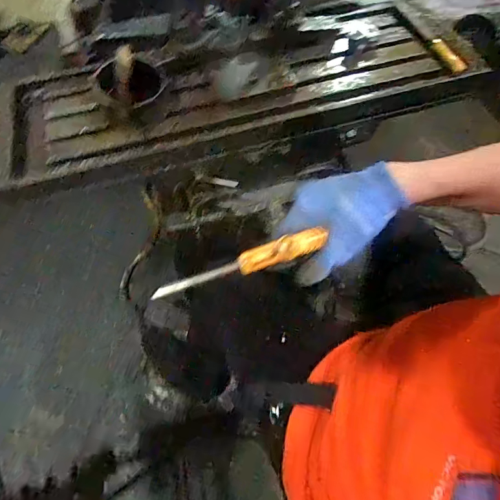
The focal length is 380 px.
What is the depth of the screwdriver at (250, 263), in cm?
32.1
